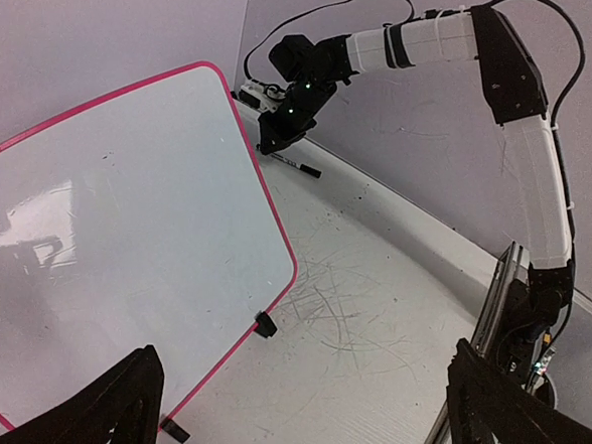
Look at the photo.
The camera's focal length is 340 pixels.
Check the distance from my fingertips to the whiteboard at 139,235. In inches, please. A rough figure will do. About 9 inches straight-line.
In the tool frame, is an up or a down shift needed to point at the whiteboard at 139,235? Shift down.
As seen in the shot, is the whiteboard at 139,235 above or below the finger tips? The whiteboard at 139,235 appears above the finger tips in the shot.
